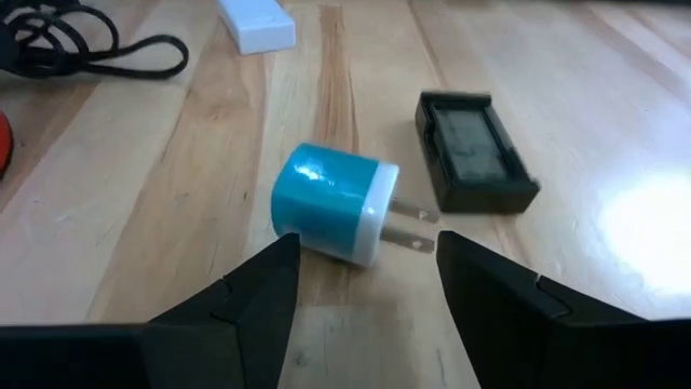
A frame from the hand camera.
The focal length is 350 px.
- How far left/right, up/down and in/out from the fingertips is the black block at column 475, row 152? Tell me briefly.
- I'd say 4.2cm right, 2.0cm up and 4.4cm forward.
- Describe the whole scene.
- A blue and white plug adapter with two metal prongs lies on a light wooden surface between two black gripper fingers. A dark rectangular object sits to its right, and a black cord, a white object and part of something red are toward the upper left. Bright light reflects off the table on the right.
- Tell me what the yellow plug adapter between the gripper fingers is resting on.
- It's blue and white, on a wooden surface.
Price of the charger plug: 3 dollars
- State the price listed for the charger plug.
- The charger plug is listed at 3 dollars.
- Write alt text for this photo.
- A robot gripper's black fingers reach toward a small plug adapter lying on a wooden tabletop.
